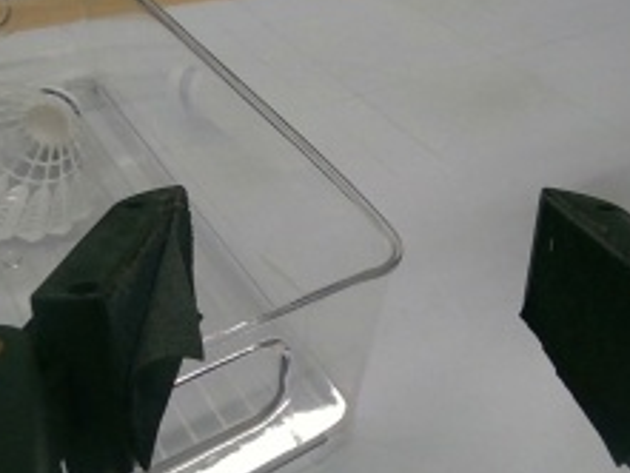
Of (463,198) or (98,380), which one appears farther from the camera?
(463,198)

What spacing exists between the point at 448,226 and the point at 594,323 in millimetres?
198

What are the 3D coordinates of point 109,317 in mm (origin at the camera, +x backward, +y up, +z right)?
(-74, -10, -24)

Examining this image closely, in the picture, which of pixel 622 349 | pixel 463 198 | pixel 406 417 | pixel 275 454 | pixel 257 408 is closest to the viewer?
pixel 622 349

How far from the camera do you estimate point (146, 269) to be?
0.087 metres

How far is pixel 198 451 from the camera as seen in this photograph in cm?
15.8

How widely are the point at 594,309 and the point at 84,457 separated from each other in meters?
0.074

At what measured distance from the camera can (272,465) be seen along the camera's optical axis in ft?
0.608

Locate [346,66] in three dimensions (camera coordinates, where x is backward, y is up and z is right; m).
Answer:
(-0.391, 0.105, 0.020)

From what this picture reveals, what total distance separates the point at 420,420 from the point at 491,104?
233 mm

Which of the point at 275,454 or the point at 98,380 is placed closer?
the point at 98,380

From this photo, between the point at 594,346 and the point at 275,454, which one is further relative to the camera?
the point at 275,454

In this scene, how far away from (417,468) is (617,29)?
428 millimetres

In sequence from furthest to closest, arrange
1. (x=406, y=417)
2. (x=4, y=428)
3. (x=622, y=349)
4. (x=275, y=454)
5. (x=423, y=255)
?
1. (x=423, y=255)
2. (x=406, y=417)
3. (x=275, y=454)
4. (x=622, y=349)
5. (x=4, y=428)

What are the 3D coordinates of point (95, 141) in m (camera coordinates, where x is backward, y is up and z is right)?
(-0.303, 0.045, -0.105)

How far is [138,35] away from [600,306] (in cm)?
23.3

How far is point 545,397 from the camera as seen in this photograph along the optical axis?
217mm

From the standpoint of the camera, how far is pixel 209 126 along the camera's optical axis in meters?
0.239

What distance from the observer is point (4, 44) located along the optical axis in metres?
0.371

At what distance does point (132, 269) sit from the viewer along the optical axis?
8.2 cm

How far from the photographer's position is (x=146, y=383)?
0.084 m

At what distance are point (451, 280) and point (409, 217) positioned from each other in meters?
0.041

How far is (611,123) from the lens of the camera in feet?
1.223
